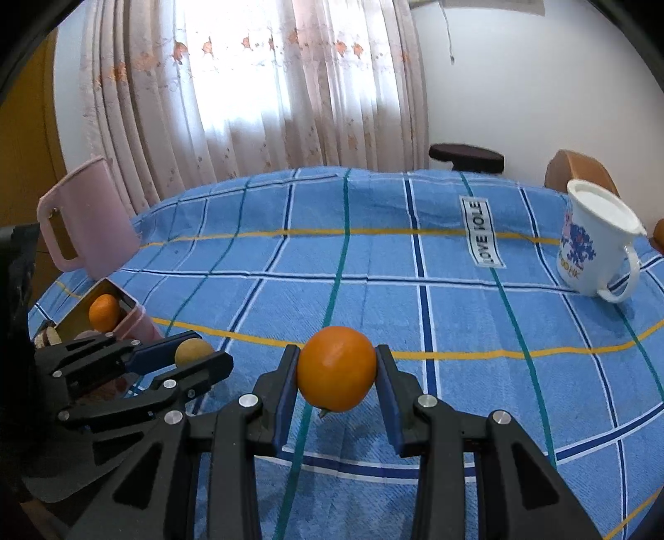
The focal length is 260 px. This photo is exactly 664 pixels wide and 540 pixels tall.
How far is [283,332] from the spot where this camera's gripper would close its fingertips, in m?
0.074

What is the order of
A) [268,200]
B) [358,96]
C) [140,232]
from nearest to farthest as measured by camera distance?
[268,200]
[140,232]
[358,96]

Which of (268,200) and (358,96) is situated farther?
(358,96)

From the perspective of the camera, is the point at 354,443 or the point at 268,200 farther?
the point at 268,200

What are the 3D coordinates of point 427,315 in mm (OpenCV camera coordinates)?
(71, 23, 186)

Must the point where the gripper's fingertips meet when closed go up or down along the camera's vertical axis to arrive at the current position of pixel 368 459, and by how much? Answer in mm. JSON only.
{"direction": "down", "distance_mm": 56}

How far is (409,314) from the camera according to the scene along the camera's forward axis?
189 mm

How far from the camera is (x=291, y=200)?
316 millimetres

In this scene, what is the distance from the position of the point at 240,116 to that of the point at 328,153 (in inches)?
21.71

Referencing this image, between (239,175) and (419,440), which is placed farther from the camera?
(239,175)

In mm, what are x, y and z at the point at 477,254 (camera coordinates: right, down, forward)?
(152, -34, 239)

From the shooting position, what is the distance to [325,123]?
122.1 centimetres

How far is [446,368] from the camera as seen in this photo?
0.147m

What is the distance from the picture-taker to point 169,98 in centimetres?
65.6

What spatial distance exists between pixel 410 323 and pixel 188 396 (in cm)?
15.3

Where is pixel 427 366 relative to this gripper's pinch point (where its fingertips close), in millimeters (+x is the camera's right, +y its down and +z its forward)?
(59, 15, 22)

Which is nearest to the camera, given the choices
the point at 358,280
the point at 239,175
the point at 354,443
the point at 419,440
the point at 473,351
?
the point at 419,440

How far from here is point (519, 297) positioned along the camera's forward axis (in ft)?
0.602

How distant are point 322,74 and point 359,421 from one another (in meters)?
1.559

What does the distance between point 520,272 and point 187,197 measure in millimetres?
502

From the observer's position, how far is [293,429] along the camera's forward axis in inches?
5.20

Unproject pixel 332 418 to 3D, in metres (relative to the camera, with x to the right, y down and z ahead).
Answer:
(-0.001, 0.077, 0.135)

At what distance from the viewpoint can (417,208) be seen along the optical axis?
0.267 meters

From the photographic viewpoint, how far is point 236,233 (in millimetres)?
330

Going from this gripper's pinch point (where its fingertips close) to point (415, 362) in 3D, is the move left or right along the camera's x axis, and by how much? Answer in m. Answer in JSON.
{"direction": "right", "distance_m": 0.051}

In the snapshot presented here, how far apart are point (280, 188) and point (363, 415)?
0.971 ft

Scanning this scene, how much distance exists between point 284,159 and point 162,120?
67.4cm
